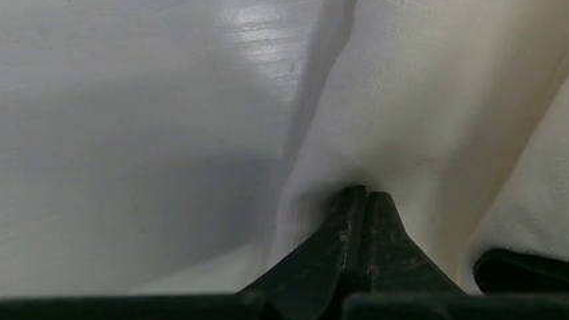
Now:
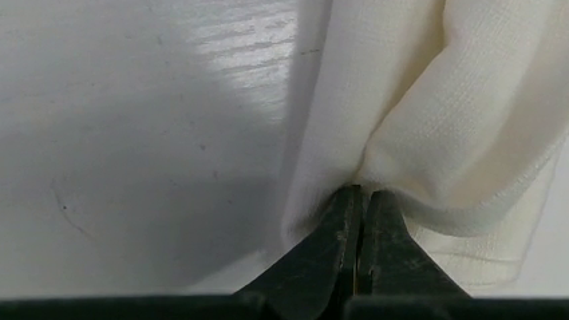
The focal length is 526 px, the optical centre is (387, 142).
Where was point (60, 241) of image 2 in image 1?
out of view
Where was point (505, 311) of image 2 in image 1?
on the gripper
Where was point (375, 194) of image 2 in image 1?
on the gripper
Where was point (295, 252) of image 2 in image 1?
on the gripper
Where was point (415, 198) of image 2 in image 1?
out of view
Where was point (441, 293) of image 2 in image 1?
on the gripper
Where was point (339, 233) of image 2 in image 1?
on the gripper
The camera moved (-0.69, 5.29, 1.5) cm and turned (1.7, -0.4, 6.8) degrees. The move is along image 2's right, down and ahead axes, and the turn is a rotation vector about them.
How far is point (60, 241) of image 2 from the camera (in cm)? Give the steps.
In image 1: out of view, so can't triangulate
Depth by eye: about 11.4 cm
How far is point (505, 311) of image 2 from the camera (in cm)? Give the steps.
In image 1: it moves with the camera, so can't triangulate
Depth by eye: about 3.3 cm
